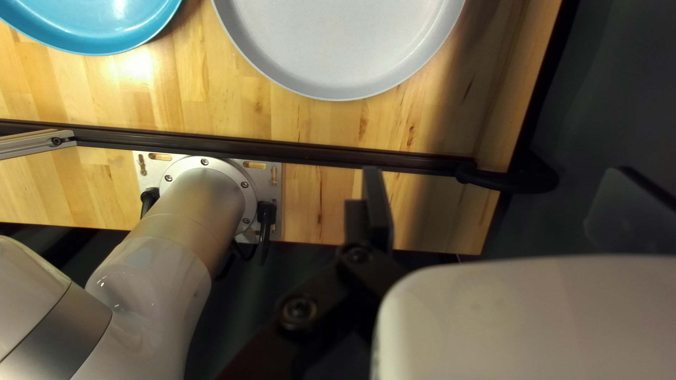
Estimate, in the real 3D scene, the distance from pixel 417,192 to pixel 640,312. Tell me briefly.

The estimated distance from pixel 640,312 to pixel 417,192 is 42.6 cm.

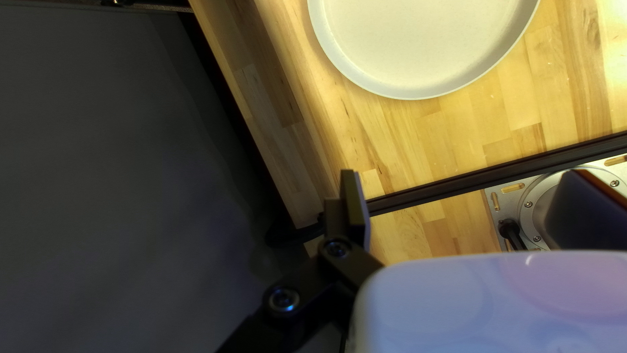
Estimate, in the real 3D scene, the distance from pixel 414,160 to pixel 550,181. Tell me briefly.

The estimated distance from pixel 550,181 to pixel 414,160 is 16.6 cm.

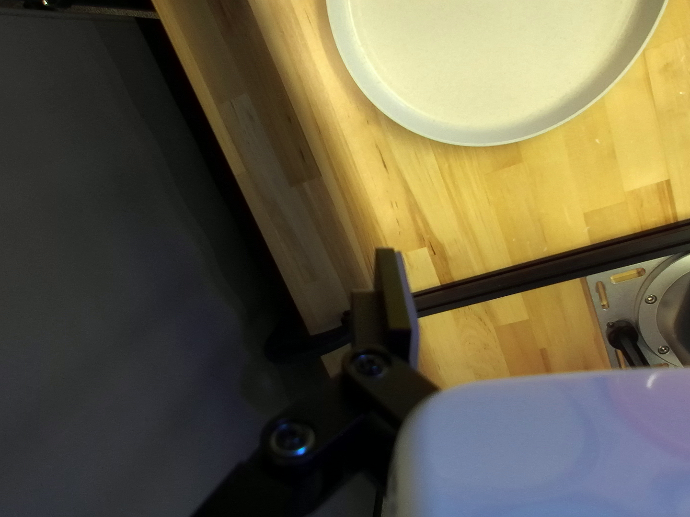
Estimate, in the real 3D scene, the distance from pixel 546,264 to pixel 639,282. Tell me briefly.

The estimated distance from pixel 639,282 to pixel 546,264 is 8.3 cm.

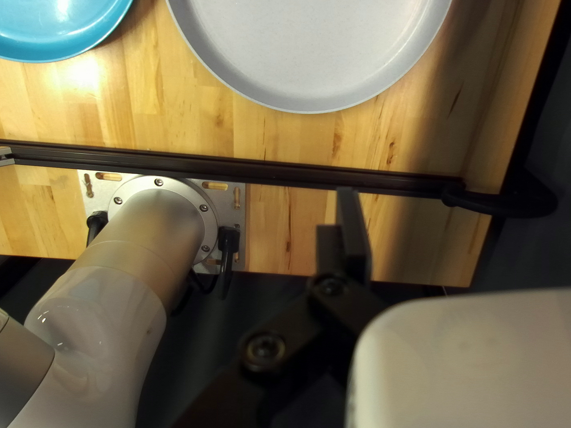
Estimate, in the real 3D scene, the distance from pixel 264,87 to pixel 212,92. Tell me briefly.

The estimated distance from pixel 212,92 to pixel 264,87 is 5.5 cm.

